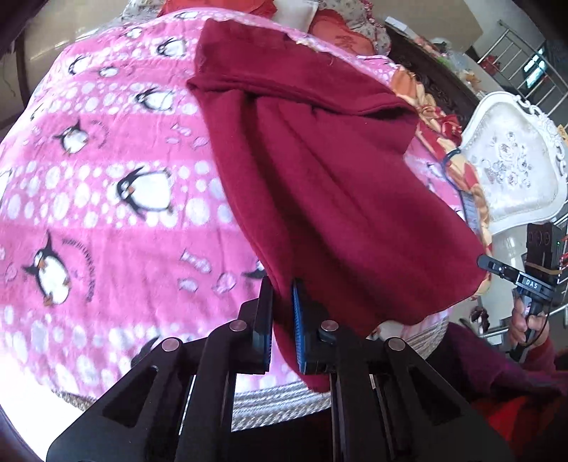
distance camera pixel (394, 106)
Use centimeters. Roughly 26.3 cm
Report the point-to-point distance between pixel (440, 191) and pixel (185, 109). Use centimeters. Roughly 50.5 cm
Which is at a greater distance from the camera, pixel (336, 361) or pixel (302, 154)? Pixel (302, 154)
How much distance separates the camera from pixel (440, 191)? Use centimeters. Roughly 39.1 cm
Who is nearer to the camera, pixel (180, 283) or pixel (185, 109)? Pixel (180, 283)
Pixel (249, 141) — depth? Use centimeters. Roughly 18.5 cm
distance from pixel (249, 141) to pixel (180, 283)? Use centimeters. Roughly 13.4 cm
